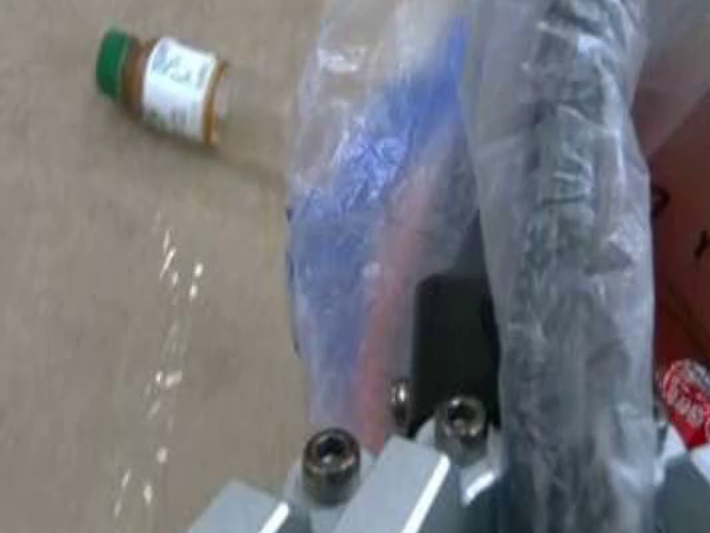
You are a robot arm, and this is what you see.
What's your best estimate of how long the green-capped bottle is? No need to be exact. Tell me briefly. It comes to about 10 cm.
